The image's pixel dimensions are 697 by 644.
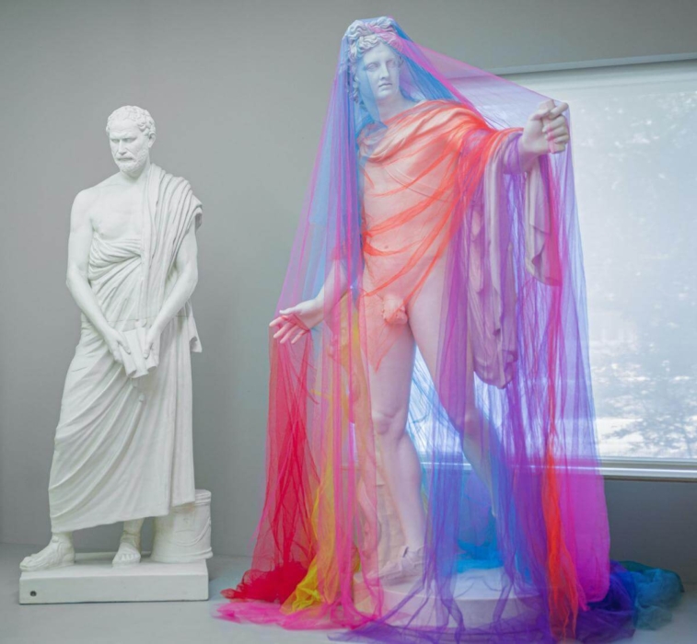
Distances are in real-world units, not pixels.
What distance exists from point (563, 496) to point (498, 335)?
22.6 inches

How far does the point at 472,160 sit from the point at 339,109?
1.83 feet

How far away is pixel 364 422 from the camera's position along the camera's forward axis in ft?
10.3

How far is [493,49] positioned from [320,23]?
34.6 inches

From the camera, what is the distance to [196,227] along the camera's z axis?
12.5 ft

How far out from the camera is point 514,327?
119 inches

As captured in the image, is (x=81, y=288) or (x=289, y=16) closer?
(x=81, y=288)

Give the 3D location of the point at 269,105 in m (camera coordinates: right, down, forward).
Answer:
(-0.40, -1.10, 4.48)

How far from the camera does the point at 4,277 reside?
15.3 ft

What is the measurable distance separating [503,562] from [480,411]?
0.50 metres

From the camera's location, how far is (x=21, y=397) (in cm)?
461

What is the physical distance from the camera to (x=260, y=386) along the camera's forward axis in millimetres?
4430

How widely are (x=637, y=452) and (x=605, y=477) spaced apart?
0.22 metres

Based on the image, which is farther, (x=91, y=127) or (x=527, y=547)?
(x=91, y=127)

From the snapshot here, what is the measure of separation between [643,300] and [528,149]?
1.59 meters

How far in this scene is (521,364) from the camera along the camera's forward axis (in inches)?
118

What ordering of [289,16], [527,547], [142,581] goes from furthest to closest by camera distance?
[289,16], [142,581], [527,547]

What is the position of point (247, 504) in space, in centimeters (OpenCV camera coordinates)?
(-51, 91, 441)

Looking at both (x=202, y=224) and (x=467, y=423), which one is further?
(x=202, y=224)

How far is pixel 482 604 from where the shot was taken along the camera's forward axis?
2.79 metres

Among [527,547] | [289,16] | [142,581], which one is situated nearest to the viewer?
[527,547]

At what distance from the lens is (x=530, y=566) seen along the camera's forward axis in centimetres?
287

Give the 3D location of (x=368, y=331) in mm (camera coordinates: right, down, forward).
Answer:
(73, 35, 3182)
